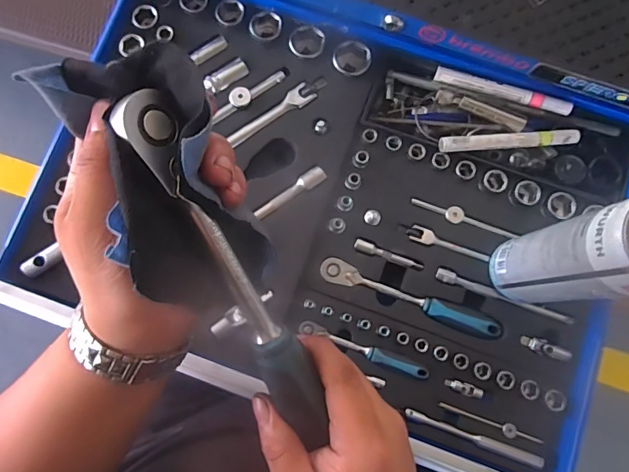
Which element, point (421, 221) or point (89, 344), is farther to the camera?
point (421, 221)

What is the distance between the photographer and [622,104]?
0.469 m

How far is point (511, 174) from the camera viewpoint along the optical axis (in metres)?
0.484

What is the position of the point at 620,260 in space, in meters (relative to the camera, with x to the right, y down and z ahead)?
(0.189, 0.015, 0.300)

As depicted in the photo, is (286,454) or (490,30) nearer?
(286,454)

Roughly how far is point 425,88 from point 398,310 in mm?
244

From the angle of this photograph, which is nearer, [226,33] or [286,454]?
[286,454]

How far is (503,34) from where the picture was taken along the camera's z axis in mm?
445

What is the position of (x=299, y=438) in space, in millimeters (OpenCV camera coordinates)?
(-9, 117, 263)

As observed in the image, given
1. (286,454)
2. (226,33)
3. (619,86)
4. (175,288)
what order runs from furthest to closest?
1. (226,33)
2. (619,86)
3. (286,454)
4. (175,288)

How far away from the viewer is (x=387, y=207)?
1.592ft

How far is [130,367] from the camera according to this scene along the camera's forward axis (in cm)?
23.3

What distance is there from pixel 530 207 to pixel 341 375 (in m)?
0.333

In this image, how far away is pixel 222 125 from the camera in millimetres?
476

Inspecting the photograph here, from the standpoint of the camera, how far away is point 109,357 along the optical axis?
23.0 centimetres

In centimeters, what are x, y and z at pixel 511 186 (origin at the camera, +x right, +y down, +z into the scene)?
(20.3, -5.1, 48.9)

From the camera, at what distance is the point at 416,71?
1.689ft

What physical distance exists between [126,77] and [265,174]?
28.7 cm

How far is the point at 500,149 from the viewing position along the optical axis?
489 millimetres

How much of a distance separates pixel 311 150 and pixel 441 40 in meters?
0.167

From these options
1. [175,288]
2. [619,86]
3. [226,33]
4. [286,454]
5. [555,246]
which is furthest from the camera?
[226,33]

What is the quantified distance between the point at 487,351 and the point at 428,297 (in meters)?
0.074

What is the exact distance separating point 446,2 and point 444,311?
29.7cm
